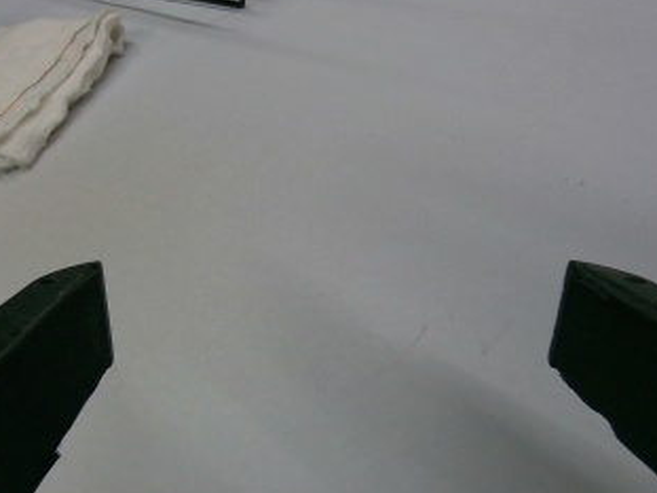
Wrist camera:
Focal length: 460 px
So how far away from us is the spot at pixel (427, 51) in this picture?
0.242 m
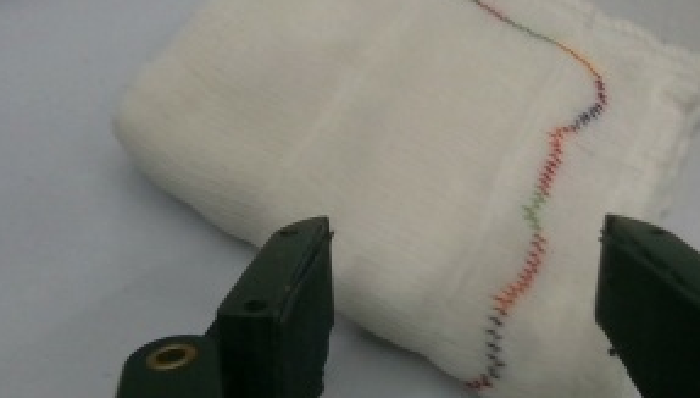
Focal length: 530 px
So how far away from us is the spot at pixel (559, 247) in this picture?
0.122 m
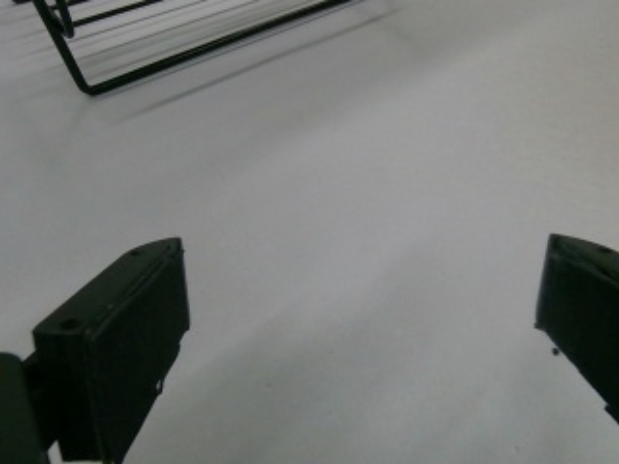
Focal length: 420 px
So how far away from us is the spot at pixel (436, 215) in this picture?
0.160 m
